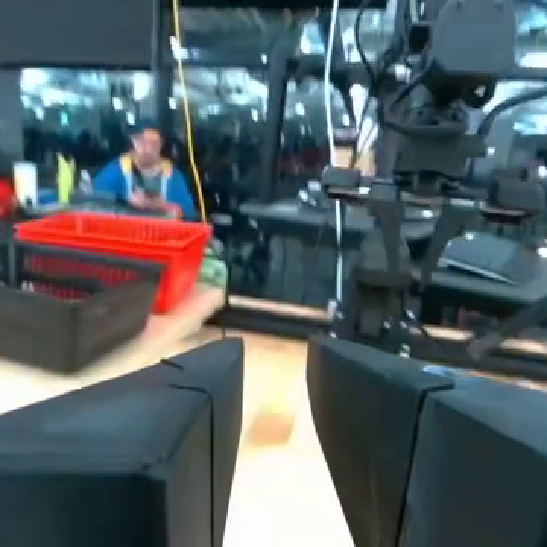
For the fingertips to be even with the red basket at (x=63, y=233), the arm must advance 0.321 meters.
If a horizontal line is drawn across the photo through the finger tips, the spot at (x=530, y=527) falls below it.
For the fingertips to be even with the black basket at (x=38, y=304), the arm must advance 0.163 meters.
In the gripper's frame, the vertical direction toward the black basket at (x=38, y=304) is down.
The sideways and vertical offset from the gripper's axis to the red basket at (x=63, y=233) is 0.158 meters left and 0.054 meters down.
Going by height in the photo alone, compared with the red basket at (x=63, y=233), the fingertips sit lower.
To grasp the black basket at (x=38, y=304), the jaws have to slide left.
